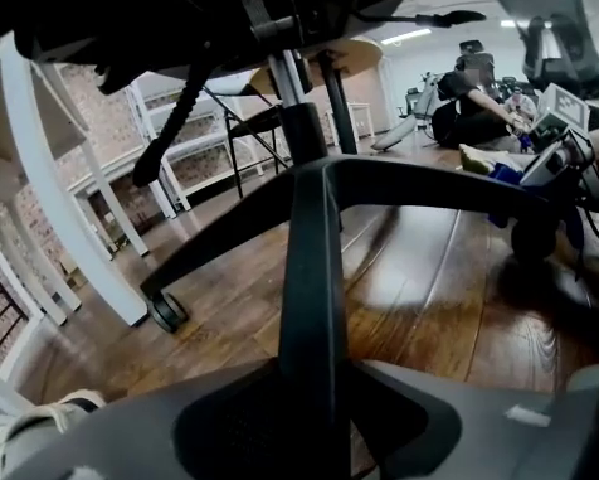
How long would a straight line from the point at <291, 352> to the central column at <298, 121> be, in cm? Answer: approx. 23.5 centimeters
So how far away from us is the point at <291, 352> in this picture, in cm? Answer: approx. 8.5 centimeters
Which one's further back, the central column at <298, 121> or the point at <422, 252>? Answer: the point at <422, 252>
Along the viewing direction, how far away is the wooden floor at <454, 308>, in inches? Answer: approx. 6.7 inches
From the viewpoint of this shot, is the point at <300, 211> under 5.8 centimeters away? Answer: no
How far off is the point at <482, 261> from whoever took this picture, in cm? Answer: approx. 20.8 centimeters
